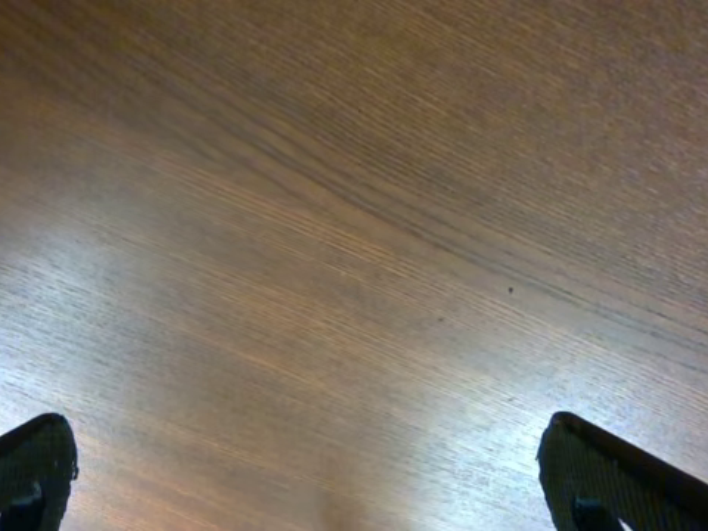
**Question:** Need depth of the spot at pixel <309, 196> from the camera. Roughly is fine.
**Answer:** 24 cm.

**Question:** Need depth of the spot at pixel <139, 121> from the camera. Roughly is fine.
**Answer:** 23 cm.

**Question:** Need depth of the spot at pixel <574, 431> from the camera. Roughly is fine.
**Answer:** 9 cm.

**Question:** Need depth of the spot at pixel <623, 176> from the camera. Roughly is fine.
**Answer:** 23 cm.

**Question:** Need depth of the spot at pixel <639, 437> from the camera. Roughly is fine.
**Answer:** 29 cm.

